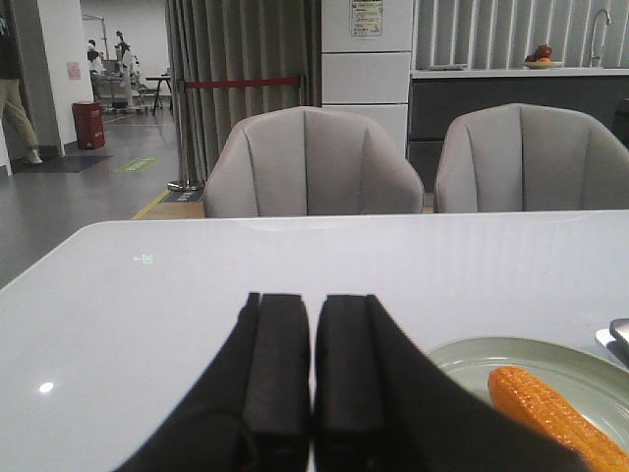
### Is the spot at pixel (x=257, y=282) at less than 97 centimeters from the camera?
yes

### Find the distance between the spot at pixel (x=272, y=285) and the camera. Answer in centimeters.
62 centimeters

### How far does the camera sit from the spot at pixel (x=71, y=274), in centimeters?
67 centimeters

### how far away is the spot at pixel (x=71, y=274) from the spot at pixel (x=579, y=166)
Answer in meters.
1.09 meters

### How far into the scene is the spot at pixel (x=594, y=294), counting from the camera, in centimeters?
58 centimeters

